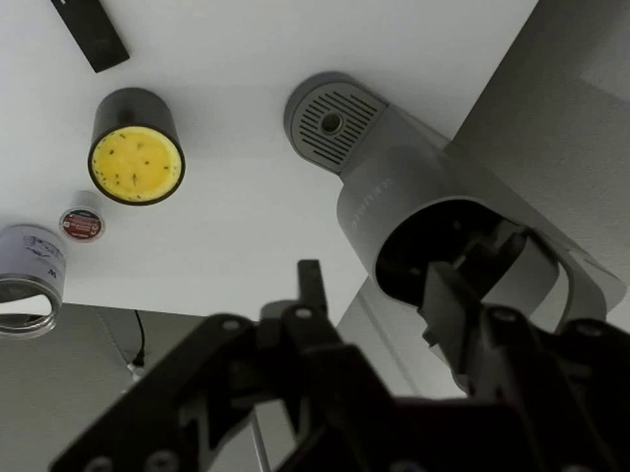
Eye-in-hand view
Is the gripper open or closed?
The gripper is open, with its fingers apart.

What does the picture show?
A black gripper reaches over a white table holding a grey coffee maker, a dark container with a yellow top, a small pod, a silvery container and a black object.

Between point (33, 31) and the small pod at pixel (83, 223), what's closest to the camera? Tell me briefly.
I'd say point (33, 31).

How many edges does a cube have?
Twelve edges

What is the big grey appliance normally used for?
It is normally used for brewing coffee.

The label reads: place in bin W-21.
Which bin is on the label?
Bin W-21

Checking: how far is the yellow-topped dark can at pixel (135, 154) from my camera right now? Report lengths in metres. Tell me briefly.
The depth is 0.456 m.

